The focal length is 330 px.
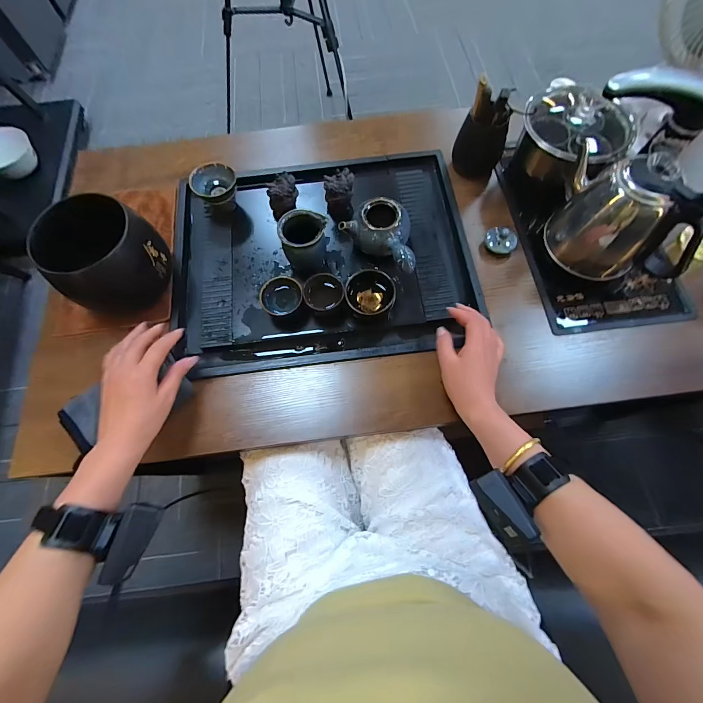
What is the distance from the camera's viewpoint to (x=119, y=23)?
1.711 metres

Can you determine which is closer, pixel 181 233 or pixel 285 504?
pixel 285 504

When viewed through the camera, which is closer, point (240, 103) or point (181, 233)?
point (181, 233)

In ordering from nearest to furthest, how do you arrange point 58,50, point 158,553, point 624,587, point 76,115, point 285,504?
point 624,587 < point 285,504 < point 158,553 < point 76,115 < point 58,50

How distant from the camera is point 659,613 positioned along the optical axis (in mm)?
255

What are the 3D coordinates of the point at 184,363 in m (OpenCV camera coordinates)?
(-0.221, 0.017, 0.443)

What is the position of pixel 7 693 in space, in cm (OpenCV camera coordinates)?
(-24.9, 24.7, 24.1)

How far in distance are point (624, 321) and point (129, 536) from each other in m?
0.700

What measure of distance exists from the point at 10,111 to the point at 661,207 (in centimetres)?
224.5

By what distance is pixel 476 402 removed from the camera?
404 millimetres

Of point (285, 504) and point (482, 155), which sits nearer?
point (285, 504)

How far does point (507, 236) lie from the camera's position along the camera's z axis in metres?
0.526

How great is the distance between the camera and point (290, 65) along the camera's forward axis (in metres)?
1.598

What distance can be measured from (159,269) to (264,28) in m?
1.791

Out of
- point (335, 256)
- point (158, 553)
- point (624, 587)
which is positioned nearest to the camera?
point (624, 587)

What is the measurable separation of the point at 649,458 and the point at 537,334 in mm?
1039

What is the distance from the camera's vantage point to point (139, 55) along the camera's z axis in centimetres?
166.3

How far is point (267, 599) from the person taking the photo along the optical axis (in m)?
0.425

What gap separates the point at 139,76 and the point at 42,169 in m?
0.767

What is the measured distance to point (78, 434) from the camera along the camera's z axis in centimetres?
44.9

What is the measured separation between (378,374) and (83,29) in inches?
99.12

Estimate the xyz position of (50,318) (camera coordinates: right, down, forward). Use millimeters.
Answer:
(-485, -53, 537)

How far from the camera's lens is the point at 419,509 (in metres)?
0.460
